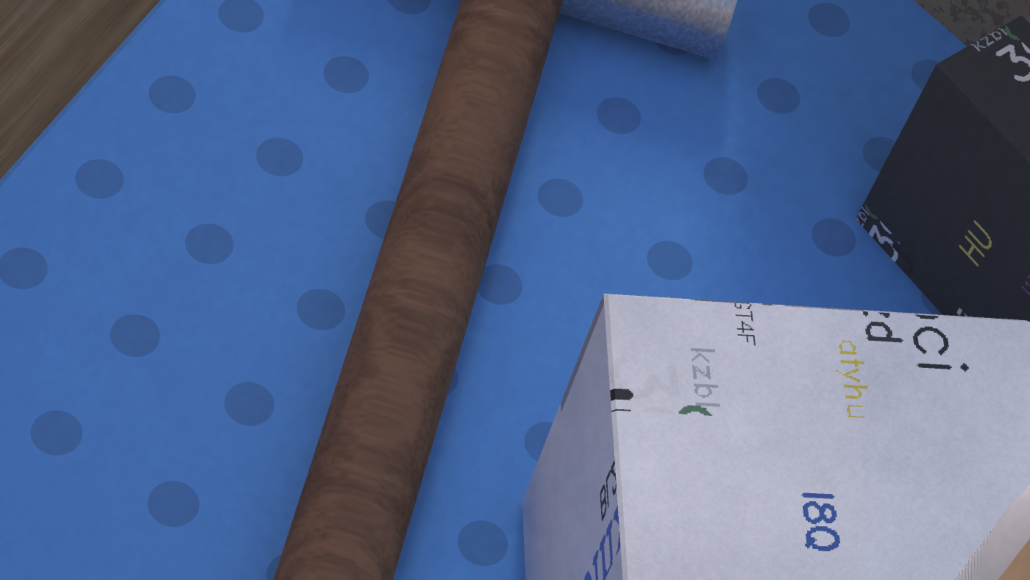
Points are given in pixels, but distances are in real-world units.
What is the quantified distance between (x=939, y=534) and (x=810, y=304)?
14.5 cm

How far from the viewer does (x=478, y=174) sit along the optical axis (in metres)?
0.61

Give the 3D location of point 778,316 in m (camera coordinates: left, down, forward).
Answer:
(-0.054, 0.005, 0.521)

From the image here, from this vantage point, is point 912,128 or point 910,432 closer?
point 910,432

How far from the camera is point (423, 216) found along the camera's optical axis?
0.60 meters

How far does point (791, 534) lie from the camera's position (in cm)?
49.4

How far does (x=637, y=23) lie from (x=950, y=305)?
108 mm

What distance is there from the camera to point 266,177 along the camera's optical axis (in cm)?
62.9

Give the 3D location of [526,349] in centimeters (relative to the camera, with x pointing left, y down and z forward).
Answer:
(-0.3, 1.4, 61.6)

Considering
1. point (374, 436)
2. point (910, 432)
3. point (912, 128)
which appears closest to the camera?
point (910, 432)

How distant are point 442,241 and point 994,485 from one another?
15.2 centimetres

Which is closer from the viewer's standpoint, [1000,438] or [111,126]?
[1000,438]

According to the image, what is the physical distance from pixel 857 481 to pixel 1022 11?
210 millimetres

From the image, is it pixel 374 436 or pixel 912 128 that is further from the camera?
pixel 912 128

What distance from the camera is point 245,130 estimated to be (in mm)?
635

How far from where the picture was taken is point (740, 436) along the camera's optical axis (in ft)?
1.65

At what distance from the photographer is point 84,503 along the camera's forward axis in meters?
0.57

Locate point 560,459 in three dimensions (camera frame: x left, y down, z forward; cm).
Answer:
(-1.0, 3.6, 55.1)

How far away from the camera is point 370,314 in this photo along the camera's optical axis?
1.933 ft

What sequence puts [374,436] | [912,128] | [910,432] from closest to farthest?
1. [910,432]
2. [374,436]
3. [912,128]

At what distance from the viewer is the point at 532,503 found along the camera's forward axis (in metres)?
0.58

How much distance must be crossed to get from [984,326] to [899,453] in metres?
0.04

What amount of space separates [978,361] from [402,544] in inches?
5.27
